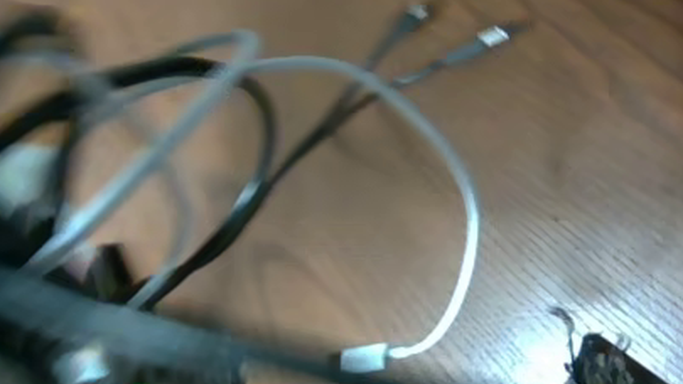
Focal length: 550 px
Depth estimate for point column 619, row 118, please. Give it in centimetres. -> Its depth is about 21.9 cm.
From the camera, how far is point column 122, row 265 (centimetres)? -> Maybe 61.2 cm.
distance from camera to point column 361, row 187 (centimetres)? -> That's 33.7 cm.
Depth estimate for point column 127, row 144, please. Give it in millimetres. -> I'd say 635 mm.
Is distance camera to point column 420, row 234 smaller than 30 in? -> yep
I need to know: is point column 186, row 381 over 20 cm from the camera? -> nope
